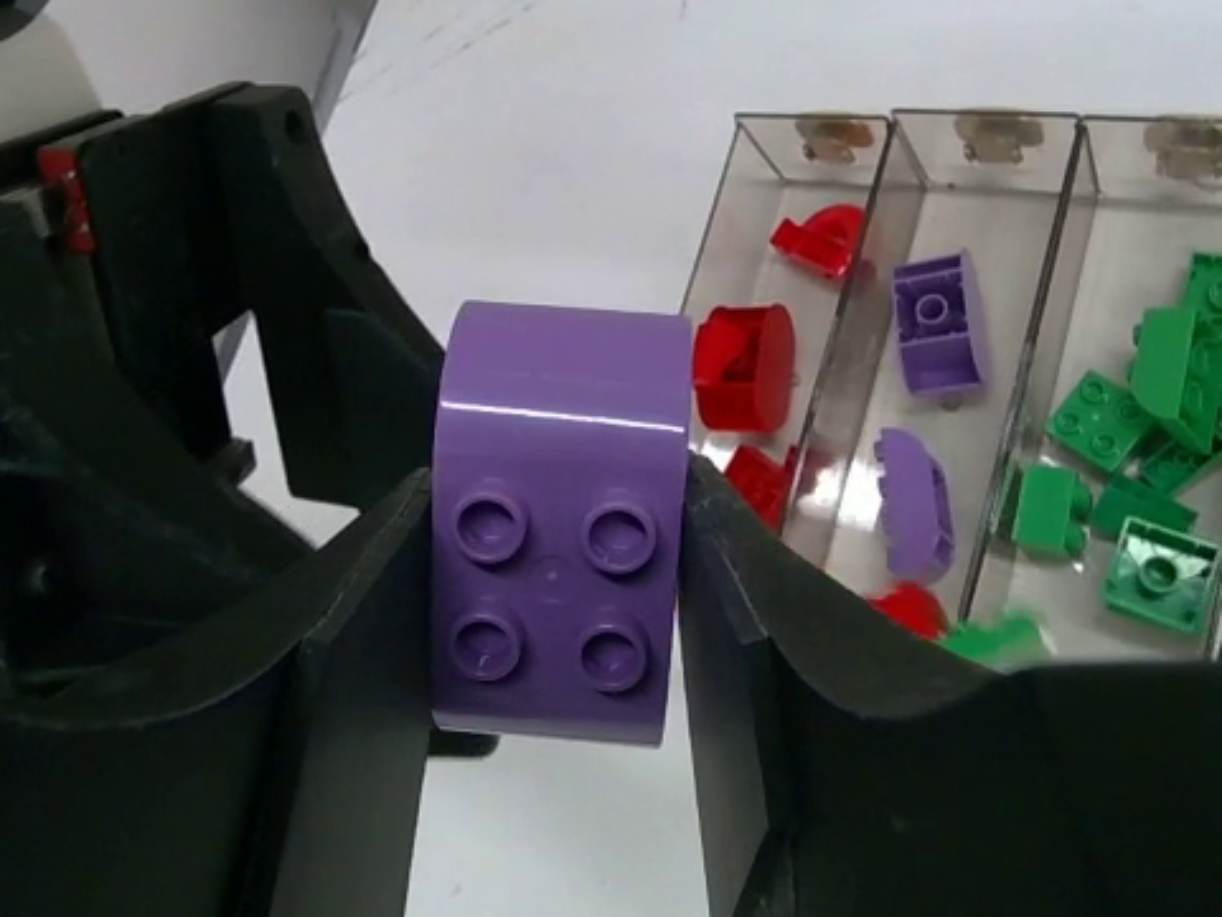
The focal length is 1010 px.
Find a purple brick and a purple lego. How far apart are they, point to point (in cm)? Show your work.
Purple brick: pixel (938, 318), depth ≈ 43.9 cm
Purple lego: pixel (567, 402), depth ≈ 12.4 cm
Gap across the image ≈ 15.5 cm
Depth gap = 43.9 − 12.4 = 31.5 cm
Straight-line distance = √(gap across the image² + depth gap²) = √(15.5² + 31.5²) = 35.1 cm
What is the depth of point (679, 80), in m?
0.604
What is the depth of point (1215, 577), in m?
0.339
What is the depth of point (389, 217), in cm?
69.4
